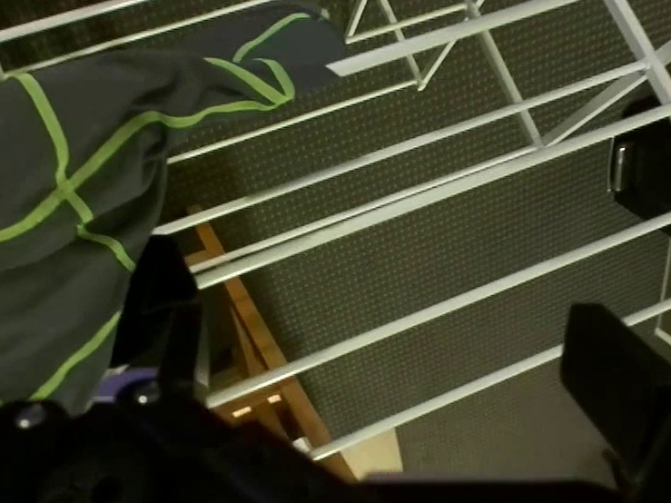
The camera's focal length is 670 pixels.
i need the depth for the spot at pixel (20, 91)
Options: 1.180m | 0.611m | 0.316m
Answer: 0.316m
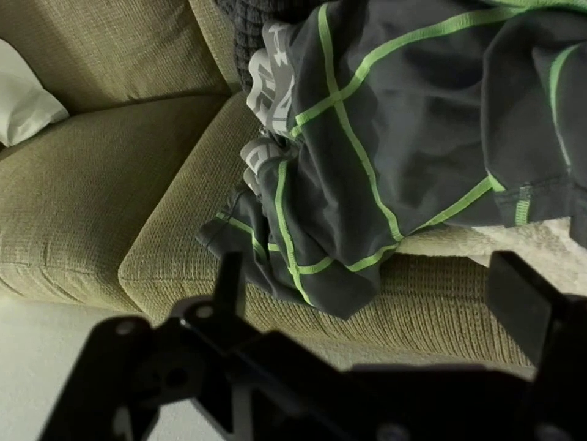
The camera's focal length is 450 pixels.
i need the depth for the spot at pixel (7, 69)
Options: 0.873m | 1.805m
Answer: 0.873m
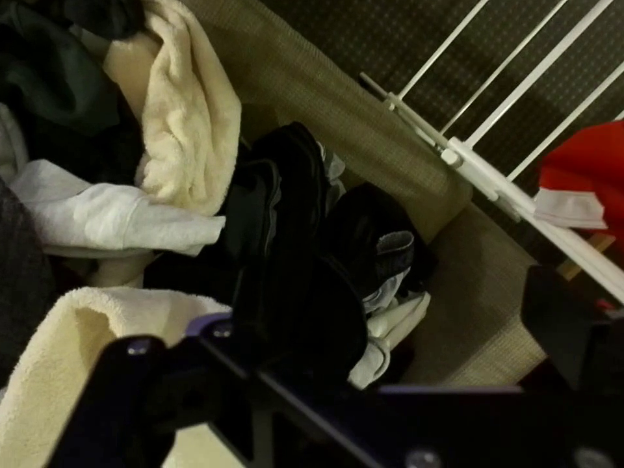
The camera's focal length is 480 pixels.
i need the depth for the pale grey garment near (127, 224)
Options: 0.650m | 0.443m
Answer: 0.443m
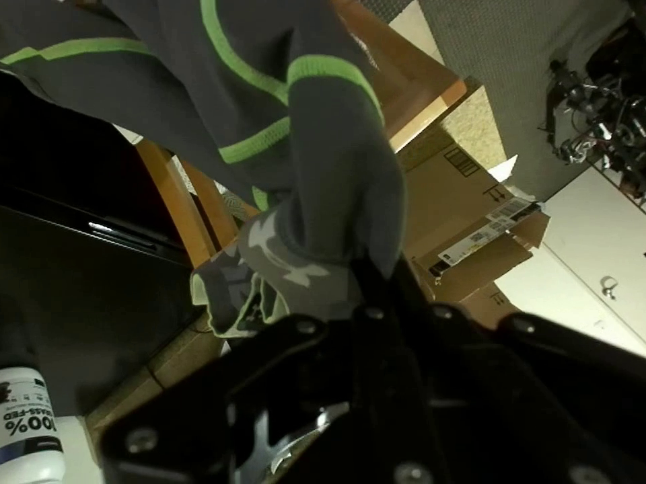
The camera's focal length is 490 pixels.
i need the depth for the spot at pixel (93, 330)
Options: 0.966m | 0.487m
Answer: 0.966m
